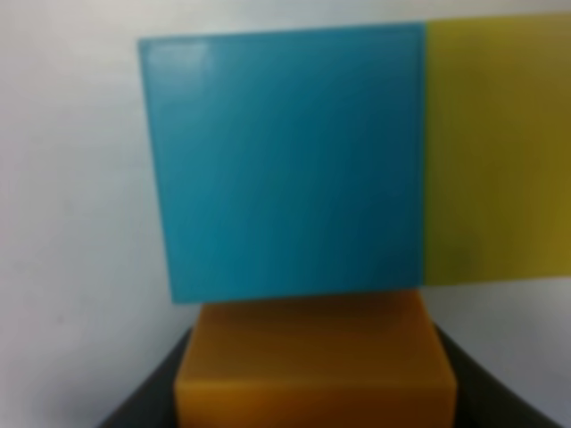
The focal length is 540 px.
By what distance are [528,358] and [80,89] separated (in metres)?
0.107

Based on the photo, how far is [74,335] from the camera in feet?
0.433

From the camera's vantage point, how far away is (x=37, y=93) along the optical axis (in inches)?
4.54

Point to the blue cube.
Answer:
(285,160)

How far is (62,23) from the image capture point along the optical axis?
11.2cm

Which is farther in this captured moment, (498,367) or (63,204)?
(498,367)

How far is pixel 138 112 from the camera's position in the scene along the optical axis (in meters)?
0.118

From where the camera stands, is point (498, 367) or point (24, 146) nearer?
point (24, 146)

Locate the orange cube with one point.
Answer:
(312, 366)

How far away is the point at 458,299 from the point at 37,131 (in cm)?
10.7

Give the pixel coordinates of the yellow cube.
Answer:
(495, 151)

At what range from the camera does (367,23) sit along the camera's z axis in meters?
0.117

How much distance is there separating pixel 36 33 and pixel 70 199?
3.6cm

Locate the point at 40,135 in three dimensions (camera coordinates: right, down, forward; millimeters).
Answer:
(-53, -18, 118)

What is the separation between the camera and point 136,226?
12.5cm

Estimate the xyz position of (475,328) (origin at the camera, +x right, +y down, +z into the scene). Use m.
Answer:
(0.049, 0.029, 0.140)

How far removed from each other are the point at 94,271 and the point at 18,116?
38 millimetres

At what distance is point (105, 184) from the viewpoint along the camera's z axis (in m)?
0.122

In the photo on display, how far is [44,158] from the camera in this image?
11.9 cm
